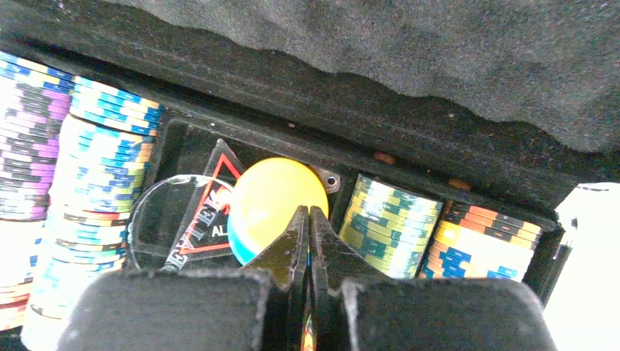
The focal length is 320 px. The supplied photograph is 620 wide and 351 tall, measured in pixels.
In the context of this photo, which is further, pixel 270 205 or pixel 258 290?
pixel 270 205

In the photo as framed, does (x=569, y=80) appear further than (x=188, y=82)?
No

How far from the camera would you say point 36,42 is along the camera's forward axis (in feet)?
0.49

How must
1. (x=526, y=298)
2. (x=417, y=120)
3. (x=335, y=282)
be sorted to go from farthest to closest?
(x=417, y=120)
(x=335, y=282)
(x=526, y=298)

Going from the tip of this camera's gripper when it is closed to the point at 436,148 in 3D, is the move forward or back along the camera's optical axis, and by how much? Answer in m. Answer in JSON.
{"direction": "back", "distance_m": 0.019}

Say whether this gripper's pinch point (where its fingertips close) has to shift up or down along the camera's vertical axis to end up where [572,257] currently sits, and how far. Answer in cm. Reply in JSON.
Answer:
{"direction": "down", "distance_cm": 2.3}

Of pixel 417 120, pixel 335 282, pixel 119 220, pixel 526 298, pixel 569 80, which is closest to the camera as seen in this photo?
pixel 526 298

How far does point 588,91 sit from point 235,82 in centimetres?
13.0

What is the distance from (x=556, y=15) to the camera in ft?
0.28

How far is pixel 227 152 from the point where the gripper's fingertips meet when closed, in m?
0.06

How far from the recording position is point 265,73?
137 mm

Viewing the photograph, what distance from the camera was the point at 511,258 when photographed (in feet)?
0.41

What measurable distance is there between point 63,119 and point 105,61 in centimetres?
3.8

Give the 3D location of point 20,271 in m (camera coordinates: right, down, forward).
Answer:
(-0.153, 0.050, 0.164)

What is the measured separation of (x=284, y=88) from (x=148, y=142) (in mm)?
78

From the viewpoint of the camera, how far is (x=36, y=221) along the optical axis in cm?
16.2

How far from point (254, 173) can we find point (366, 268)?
8.7cm

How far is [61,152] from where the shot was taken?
0.481 feet

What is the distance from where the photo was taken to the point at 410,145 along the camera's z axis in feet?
0.44

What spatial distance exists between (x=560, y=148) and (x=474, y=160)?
0.03m

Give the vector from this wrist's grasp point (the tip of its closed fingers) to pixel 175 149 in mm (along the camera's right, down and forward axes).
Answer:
(-74, -31, 23)

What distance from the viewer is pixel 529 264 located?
13.8 cm

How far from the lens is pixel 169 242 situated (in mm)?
170

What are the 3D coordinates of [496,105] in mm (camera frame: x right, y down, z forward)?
(70, -27, 120)

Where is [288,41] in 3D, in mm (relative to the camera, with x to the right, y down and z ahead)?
(-10, -56, 130)

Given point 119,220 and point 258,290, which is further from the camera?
point 119,220

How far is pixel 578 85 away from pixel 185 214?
169 mm
